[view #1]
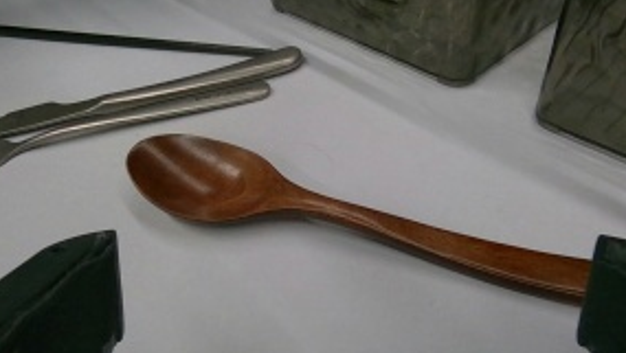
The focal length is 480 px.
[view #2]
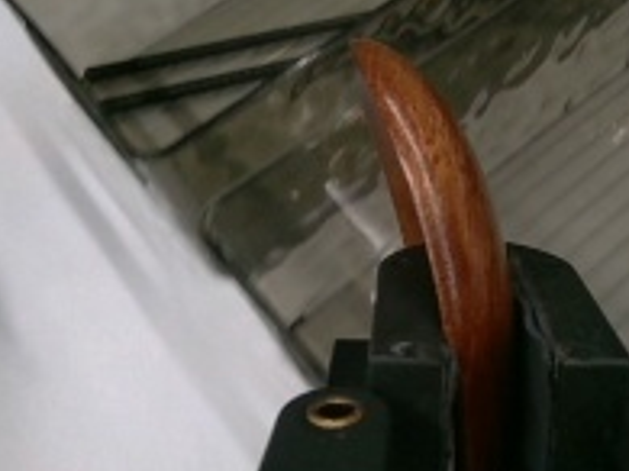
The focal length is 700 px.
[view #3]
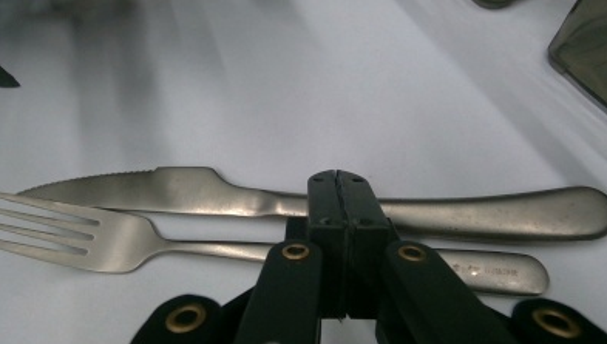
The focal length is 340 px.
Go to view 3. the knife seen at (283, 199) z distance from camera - 12.4 centimeters
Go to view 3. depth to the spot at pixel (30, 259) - 13.3 centimeters
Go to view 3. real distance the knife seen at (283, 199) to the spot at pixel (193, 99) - 7.4 centimeters
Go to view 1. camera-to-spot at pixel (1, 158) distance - 22.8 centimeters
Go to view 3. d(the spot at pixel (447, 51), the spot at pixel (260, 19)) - 9.7 centimeters
